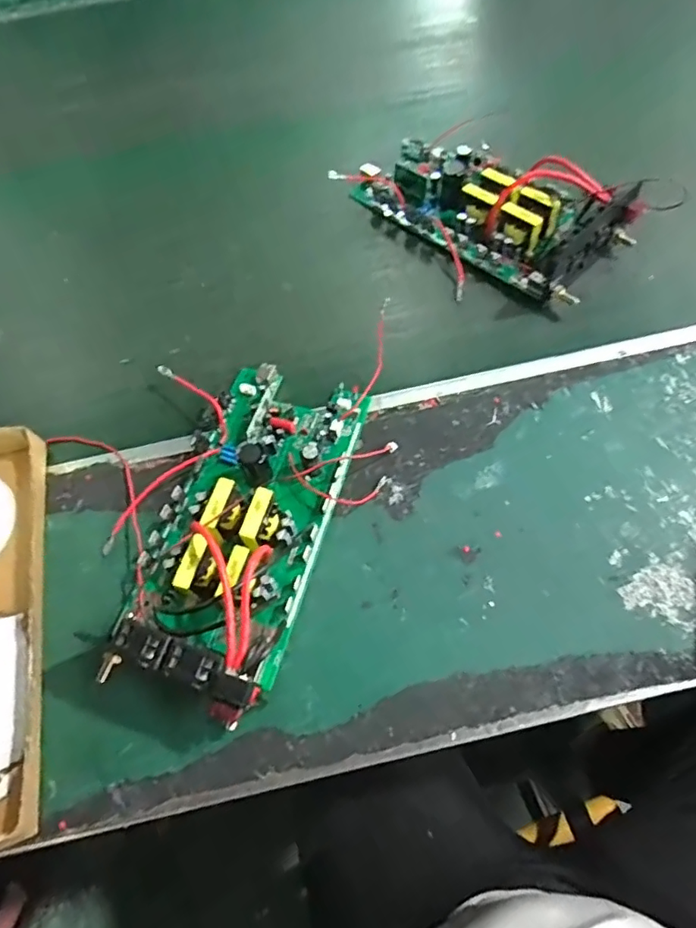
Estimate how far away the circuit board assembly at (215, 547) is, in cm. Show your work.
Edges: (342, 385), (223, 724)
Real size ~ 28.6 cm
Apparent size = sqrt((342 - 223)**2 + (724 - 385)**2) = 359 px
Focal length ~ 550 px
Depth = focal length * real size / apparent size = 550 * 28.6 / 359 = 43.8 cm
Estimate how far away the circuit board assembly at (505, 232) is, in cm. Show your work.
Edges: (329, 178), (643, 204)
Real size ~ 32.9 cm
Apparent size = sqrt((643 - 329)**2 + (204 - 178)**2) = 315 px
Depth = focal length * real size / apparent size = 550 * 32.9 / 315 = 57.4 cm
